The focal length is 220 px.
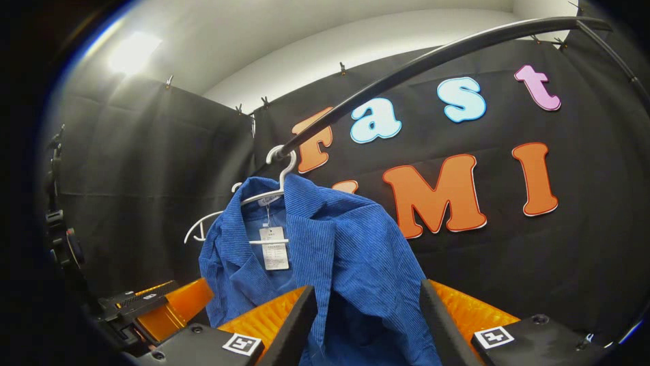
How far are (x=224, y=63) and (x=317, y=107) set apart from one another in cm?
196.6

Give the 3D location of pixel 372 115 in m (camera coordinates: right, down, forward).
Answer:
(0.207, -0.355, 0.942)

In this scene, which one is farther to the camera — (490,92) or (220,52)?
(220,52)

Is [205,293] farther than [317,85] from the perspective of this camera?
No

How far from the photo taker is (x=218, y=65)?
209.1 cm

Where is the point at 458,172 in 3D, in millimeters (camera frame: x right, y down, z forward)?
(490, -50, 701)

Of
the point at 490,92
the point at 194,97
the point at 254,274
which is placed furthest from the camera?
the point at 194,97

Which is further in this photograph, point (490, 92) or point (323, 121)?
point (490, 92)

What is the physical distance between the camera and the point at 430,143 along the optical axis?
0.775 meters

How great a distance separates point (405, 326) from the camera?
25.8 cm

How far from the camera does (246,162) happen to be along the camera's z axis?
1319 mm

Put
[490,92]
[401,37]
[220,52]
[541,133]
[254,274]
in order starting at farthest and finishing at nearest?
[220,52] → [401,37] → [490,92] → [541,133] → [254,274]

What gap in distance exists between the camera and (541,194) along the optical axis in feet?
1.620

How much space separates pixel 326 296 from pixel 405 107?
0.872 metres

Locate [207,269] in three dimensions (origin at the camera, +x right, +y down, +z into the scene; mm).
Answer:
(-261, 200, 385)

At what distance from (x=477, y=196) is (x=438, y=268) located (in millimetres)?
343

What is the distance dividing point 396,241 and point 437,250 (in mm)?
503

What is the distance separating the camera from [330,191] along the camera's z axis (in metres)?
0.388

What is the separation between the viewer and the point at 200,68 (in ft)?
6.620

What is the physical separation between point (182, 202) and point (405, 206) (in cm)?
101.1

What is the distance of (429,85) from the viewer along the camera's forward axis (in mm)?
800

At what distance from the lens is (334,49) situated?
161.5cm

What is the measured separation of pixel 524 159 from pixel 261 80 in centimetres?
234.3
